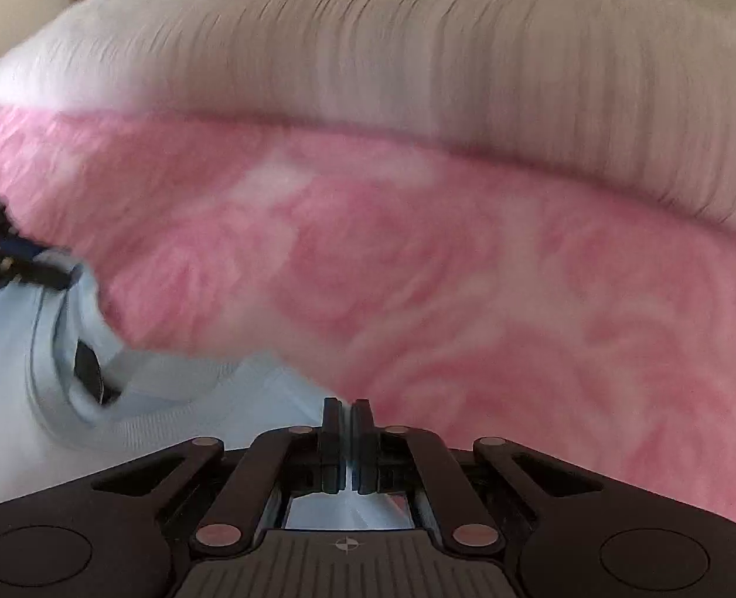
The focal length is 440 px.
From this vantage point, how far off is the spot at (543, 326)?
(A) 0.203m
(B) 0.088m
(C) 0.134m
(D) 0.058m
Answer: (A)
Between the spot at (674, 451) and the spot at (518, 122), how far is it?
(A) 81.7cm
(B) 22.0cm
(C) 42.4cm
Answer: (B)
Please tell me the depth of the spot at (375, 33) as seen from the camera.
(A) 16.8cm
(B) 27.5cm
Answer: (B)
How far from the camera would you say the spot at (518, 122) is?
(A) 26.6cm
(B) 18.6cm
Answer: (A)
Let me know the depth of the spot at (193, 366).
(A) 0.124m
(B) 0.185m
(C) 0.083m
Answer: (B)
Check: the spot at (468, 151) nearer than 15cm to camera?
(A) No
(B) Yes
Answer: (A)
